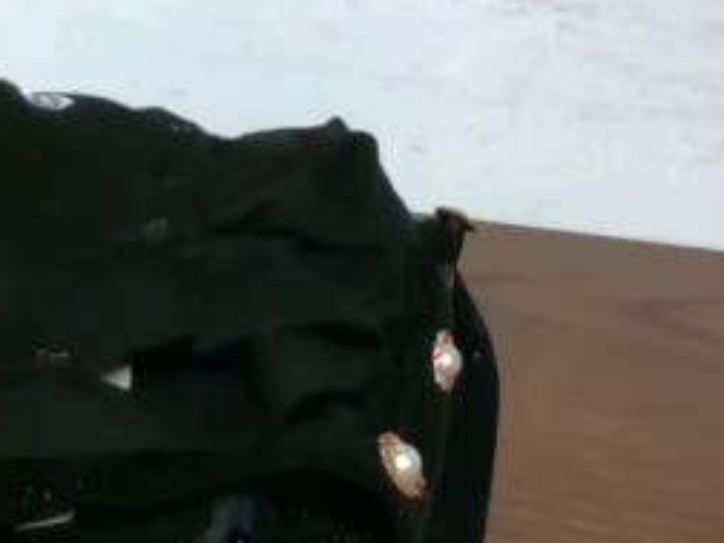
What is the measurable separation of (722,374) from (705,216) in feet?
0.555

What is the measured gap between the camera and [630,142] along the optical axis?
0.602 m

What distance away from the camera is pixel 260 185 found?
41.1 cm

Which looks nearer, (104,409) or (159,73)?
(104,409)

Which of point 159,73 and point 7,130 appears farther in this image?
point 159,73

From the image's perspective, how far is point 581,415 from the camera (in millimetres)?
438

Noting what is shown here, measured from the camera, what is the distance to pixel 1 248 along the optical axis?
339mm

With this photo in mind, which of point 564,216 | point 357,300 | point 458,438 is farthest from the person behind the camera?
point 564,216

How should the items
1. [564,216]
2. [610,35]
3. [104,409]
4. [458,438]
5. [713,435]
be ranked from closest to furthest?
1. [104,409]
2. [458,438]
3. [713,435]
4. [610,35]
5. [564,216]

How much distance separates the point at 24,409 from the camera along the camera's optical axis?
11.39 inches

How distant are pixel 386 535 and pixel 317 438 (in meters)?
0.040

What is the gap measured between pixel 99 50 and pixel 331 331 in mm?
330

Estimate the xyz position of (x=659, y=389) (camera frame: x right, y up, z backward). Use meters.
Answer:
(0.151, -0.060, -0.467)

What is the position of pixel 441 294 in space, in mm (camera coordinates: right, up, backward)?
(34, -10, -395)

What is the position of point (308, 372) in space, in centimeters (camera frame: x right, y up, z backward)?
(-1.8, -3.4, -31.4)

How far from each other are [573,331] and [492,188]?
0.144m

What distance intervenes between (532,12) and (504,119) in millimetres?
66

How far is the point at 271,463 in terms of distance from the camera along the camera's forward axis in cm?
28.8

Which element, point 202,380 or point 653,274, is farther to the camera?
point 653,274

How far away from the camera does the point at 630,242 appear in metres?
0.623

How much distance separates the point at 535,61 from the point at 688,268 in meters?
0.165

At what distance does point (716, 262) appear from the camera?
2.018ft

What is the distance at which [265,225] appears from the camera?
38.6 centimetres
